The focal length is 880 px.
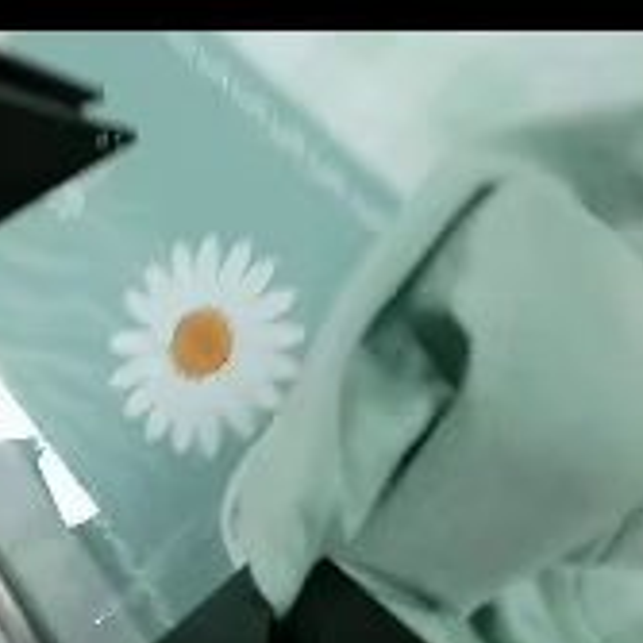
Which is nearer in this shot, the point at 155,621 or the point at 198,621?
the point at 198,621

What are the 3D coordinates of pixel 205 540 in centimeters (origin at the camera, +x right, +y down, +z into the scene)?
(-6.4, 12.1, 47.7)

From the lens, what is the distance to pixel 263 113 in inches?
20.47

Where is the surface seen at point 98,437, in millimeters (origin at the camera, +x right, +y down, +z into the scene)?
(-134, 69, 521)

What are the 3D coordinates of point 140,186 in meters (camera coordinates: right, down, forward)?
(-0.111, -0.082, 0.545)

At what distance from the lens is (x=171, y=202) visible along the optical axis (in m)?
0.533

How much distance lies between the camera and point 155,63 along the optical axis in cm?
55.9

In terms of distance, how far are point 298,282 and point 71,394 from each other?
163 mm

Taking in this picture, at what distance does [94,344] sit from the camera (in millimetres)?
535

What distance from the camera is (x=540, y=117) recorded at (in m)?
0.452

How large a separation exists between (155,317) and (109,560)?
0.476 ft

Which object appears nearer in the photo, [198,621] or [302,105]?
[198,621]

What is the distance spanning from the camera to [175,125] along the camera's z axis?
1.783 feet

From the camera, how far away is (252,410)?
48.1cm

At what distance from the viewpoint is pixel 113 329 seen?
0.532 meters

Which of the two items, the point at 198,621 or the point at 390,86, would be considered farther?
the point at 390,86

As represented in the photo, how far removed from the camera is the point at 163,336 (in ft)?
1.691

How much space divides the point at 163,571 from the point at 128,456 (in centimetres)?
7.1

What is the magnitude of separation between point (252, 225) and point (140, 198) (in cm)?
8.3

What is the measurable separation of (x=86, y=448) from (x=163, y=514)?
2.71 inches

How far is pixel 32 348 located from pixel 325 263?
0.673 feet
